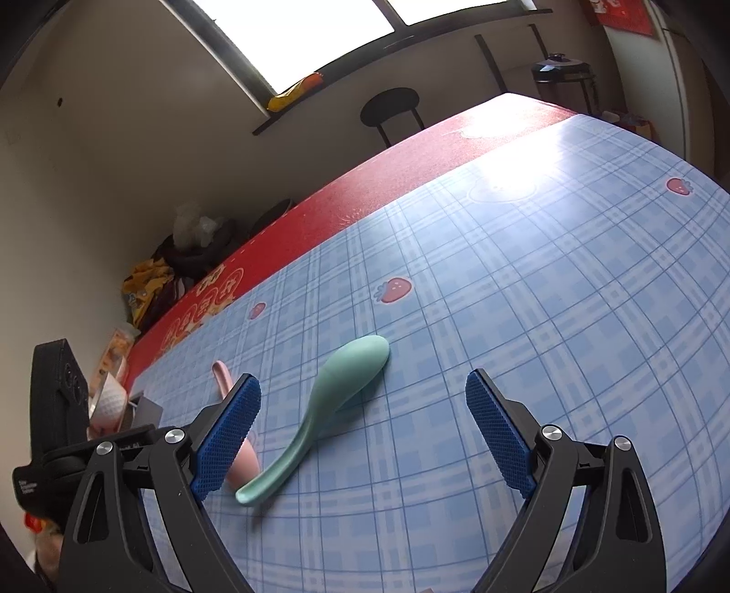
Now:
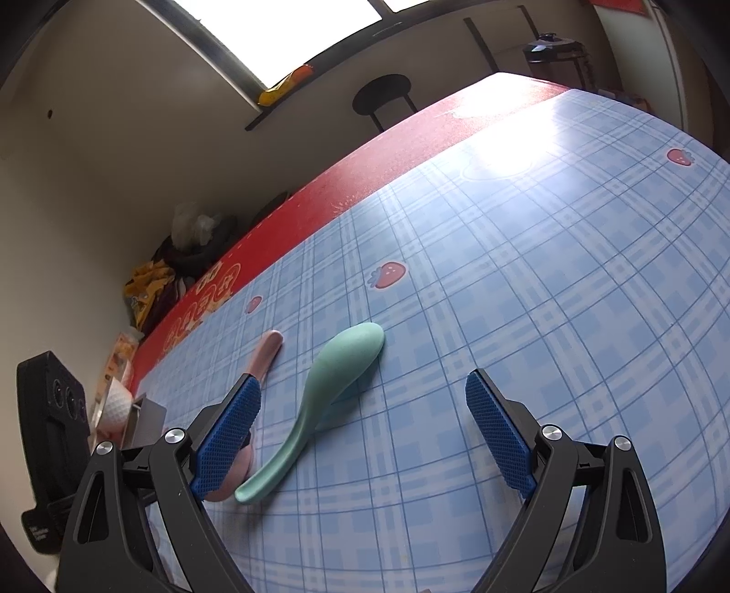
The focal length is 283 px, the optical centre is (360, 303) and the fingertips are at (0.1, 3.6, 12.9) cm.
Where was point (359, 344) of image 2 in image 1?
[364, 355]
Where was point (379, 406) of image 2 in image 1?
[382, 415]
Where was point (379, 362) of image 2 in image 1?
[384, 374]
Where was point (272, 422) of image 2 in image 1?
[274, 427]
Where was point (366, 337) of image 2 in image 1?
[371, 350]
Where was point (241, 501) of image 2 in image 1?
[242, 502]
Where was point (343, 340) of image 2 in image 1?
[348, 352]
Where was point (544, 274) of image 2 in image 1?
[543, 297]
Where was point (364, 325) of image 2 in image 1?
[370, 337]
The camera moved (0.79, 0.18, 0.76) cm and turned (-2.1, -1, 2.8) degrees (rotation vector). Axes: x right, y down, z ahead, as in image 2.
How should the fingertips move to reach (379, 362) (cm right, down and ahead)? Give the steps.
In image 1: (384, 374)
Lens distortion: small
Corrected for the turn = (384, 374) rotated by (2.1, 1, -2.8) degrees = (392, 362)
Disparity in x = 392 - 379 = 13 px
Pixels from centre = 392 - 360 = 32 px
Depth = (focal length * move right - pixels from centre * move ahead) / disparity = (283 * 0.79 - 32 * 0.76) / 13 = (223.57 - 24.32) / 13 = 199.25 / 13 = 15.3 cm
Right of the camera = (x - centre x) * depth / focal length = (379 - 360) * 15.3 / 283 = 1.0 cm
Down from the camera = (y - centre y) * depth / focal length = (362 - 303) * 15.3 / 283 = 3.2 cm
Offset = (right, down, depth) - fingertips = (1.0, 3.2, 15.3) - (0.1, 3.6, 12.9) = (0.9, -0.4, 2.4) cm
Would the fingertips close on that exact spot? no
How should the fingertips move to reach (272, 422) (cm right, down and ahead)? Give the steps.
In image 1: (274, 427)
Lens distortion: too large to triangulate
Estimated depth ~ 18.2 cm
Right of the camera ~ -6.3 cm
Down from the camera ~ 8.5 cm
Offset = (right, down, depth) - fingertips = (-6.3, 8.5, 18.2) - (0.1, 3.6, 12.9) = (-6.4, 4.9, 5.3) cm
Would the fingertips close on that exact spot? no
